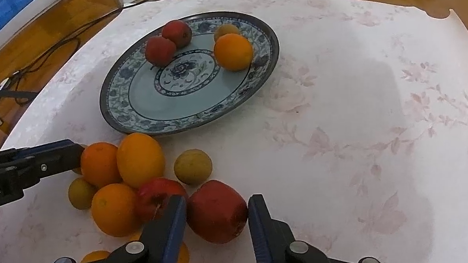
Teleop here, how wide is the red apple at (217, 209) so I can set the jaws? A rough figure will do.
3 cm

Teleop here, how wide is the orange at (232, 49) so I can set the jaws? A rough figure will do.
3 cm

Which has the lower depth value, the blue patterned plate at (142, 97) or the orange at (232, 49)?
The orange

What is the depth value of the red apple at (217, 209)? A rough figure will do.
11 cm

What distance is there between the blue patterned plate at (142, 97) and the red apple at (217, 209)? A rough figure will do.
15 cm

